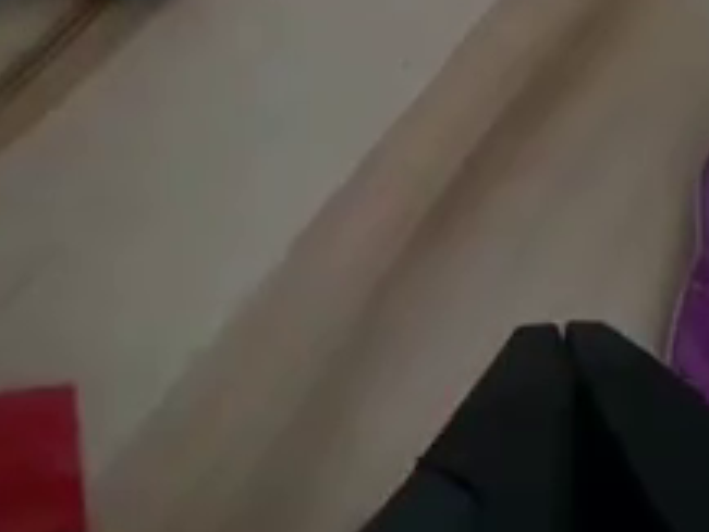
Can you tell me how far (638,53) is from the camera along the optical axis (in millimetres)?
192

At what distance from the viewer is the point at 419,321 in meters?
0.170

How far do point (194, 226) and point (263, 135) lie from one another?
1.9 centimetres

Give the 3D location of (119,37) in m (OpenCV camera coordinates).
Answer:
(-0.039, -0.038, 0.178)

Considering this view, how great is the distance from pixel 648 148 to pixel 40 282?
0.344 feet

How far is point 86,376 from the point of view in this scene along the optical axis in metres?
0.160

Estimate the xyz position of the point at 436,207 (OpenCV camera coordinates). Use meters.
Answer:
(0.014, -0.010, 0.176)

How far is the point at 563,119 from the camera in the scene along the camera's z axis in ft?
0.609

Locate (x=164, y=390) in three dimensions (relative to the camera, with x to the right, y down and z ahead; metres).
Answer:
(-0.027, 0.018, 0.161)

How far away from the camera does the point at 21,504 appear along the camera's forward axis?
0.153 metres

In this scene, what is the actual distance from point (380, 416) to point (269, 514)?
22 millimetres

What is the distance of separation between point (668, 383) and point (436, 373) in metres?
0.081

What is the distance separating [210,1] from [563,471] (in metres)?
0.131

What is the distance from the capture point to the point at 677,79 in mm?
192

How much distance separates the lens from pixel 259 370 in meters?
0.164

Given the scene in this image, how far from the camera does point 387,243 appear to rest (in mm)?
173

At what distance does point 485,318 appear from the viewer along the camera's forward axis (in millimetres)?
172

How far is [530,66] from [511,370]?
0.352 feet
